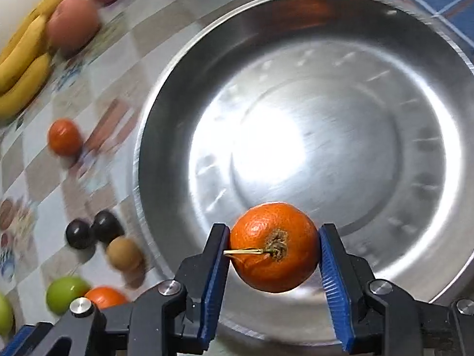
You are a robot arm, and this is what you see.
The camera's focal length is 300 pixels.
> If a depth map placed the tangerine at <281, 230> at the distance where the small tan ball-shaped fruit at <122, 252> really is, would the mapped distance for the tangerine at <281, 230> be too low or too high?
too high
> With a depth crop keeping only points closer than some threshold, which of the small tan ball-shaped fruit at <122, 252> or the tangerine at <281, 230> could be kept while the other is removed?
the tangerine
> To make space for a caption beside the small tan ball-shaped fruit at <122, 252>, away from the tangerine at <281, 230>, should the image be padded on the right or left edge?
left
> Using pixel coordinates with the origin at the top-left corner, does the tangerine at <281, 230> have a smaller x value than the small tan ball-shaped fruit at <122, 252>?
no
